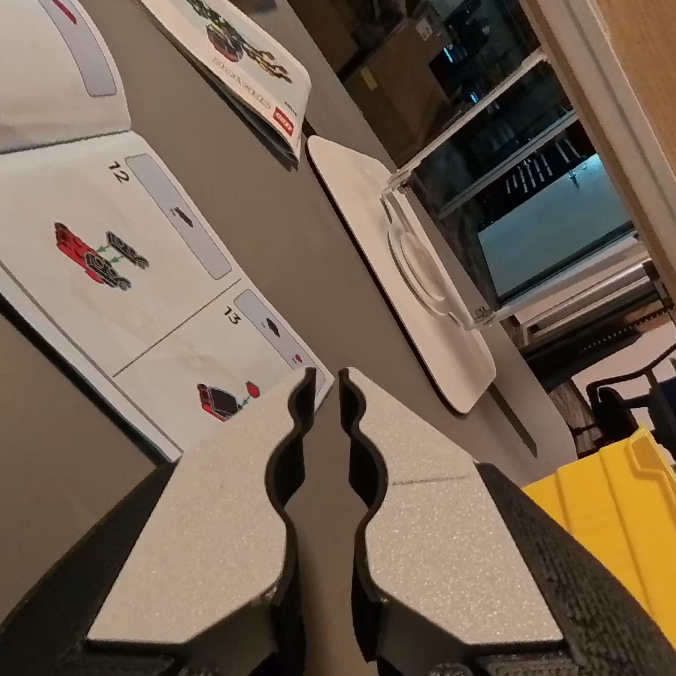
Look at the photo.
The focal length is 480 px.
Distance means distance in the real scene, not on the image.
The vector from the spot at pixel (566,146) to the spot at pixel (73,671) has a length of five hundred twenty-seven centimetres.
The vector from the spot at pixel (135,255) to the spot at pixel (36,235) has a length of three centimetres.
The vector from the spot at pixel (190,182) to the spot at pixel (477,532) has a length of twenty centimetres.
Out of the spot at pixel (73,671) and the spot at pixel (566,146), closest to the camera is the spot at pixel (73,671).
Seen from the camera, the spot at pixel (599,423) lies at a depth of two hundred ninety-four centimetres.
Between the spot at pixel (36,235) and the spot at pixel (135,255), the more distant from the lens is the spot at pixel (135,255).
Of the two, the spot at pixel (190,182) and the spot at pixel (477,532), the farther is the spot at pixel (190,182).
